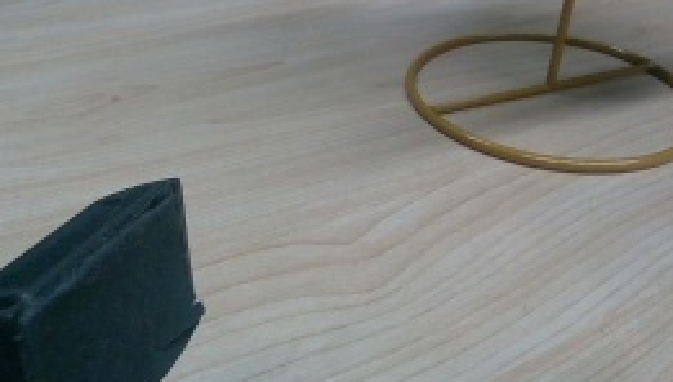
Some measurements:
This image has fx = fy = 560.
the depth at the point at (x=32, y=9)? Tell me briefly.
Close to 42.0 centimetres.
How far does the camera sit from the point at (x=663, y=166)? Answer in a sentence.
The point at (x=663, y=166) sits about 23.9 centimetres away.
Say the depth of the point at (x=140, y=295). Answer in a sentence.
The depth is 7.9 centimetres.
Compute the depth of the point at (x=145, y=344) in camera coordinates. Tell me briefly.
Approximately 8.1 centimetres.
How far apart are the point at (x=32, y=9) and the point at (x=663, y=166) in real space, point to point? Tell me briefly.
Roughly 42.1 centimetres.
Distance, the point at (x=145, y=344) to the point at (x=622, y=215)? Tell me briefly.
Roughly 19.3 centimetres.
Is the point at (x=65, y=254) more in the foreground than the point at (x=199, y=65)? (Y/N)
Y
